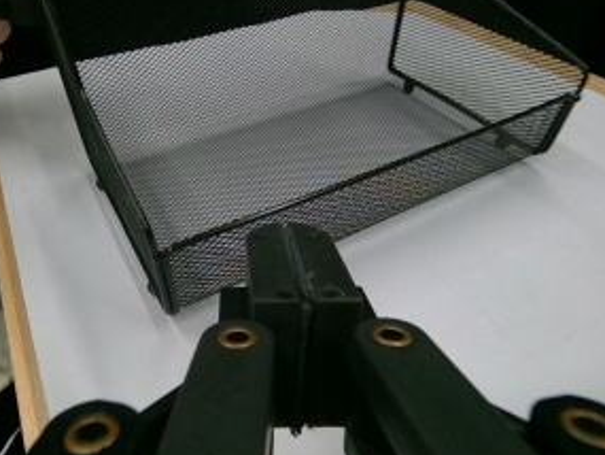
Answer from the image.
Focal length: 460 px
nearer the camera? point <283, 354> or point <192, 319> point <283, 354>
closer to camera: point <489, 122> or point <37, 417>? point <37, 417>
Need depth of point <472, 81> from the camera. approx. 39.1 cm
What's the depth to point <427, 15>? approx. 39.6 cm
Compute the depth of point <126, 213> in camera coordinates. approx. 23.9 cm
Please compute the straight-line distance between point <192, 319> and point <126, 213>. approx. 6.8 cm
